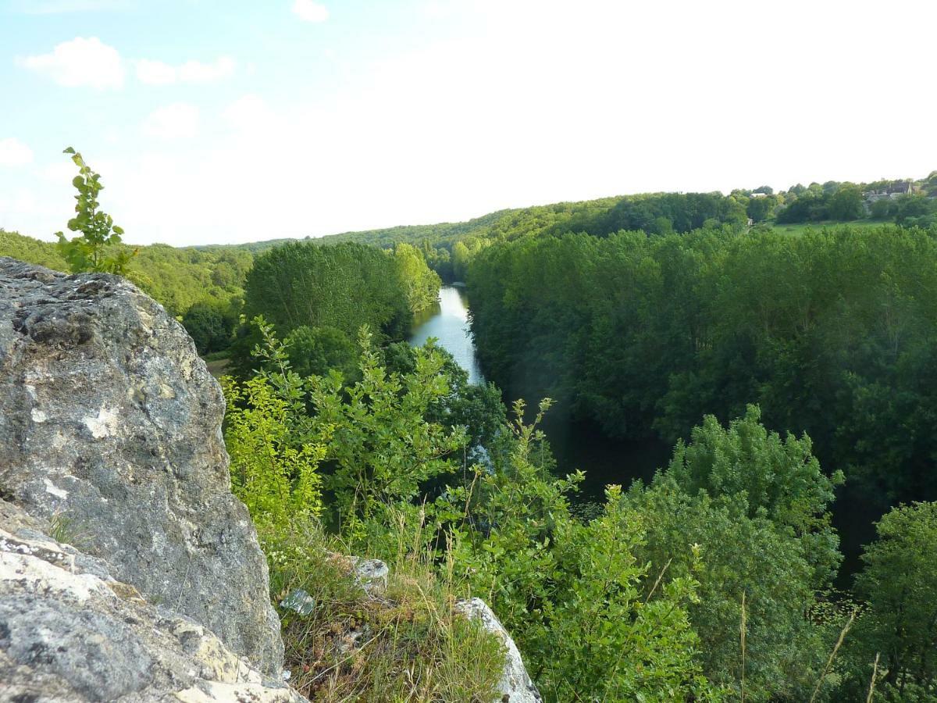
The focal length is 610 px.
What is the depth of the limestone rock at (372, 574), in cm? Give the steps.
Endpoints: (352, 569), (389, 569)
Actual size: about 24.7 cm
Size in pixels = 389 - 352 = 37 px
Depth = focal length * actual size / size in pixels = 610 * 24.7 / 37 = 407.2 cm
